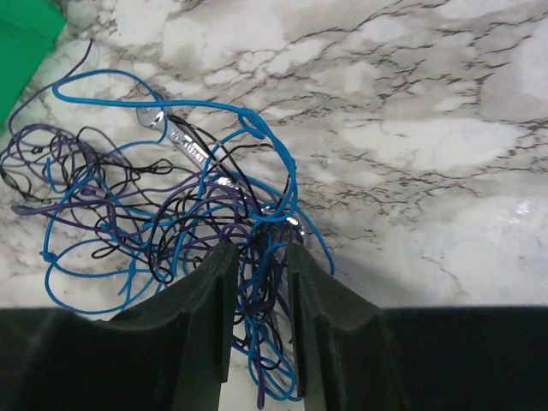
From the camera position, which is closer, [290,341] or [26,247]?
[290,341]

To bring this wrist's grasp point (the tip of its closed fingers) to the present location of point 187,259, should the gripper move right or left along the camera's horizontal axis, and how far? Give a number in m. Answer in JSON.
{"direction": "left", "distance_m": 0.046}

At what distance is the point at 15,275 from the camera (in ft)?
0.900

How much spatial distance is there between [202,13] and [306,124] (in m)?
0.110

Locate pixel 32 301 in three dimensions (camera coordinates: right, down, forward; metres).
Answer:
(-0.192, 0.075, 0.262)

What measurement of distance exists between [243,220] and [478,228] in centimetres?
11.1

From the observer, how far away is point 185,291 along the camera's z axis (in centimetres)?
9.0

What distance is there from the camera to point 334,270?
0.550 ft

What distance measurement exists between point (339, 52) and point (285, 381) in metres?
0.174

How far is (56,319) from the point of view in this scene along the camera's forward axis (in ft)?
0.109

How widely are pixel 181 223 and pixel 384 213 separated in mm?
110

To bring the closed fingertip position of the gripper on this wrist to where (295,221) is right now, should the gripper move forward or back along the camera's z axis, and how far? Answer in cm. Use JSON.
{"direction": "forward", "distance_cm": 2.4}

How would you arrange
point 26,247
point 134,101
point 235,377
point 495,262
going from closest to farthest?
point 495,262 < point 235,377 < point 134,101 < point 26,247

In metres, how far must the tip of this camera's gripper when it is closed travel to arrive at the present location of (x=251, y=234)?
0.024

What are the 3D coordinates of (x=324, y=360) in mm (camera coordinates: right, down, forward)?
(7, 23, 51)

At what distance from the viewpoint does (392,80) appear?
6.44 inches

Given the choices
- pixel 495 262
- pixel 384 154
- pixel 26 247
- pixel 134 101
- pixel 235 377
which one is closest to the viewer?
pixel 495 262

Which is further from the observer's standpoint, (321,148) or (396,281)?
(321,148)

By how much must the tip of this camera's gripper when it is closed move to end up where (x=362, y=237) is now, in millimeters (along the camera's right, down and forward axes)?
(48, -5, 14)

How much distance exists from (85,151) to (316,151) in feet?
0.578

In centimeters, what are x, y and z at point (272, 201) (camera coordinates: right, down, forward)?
(-0.2, -0.3, 18.1)

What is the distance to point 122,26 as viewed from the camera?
9.72 inches

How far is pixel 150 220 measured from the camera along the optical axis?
8.47 inches

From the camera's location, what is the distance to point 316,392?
6.8 centimetres

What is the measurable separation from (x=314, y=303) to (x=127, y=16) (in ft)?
0.859

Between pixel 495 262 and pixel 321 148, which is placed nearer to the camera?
pixel 495 262

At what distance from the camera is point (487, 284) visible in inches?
5.52
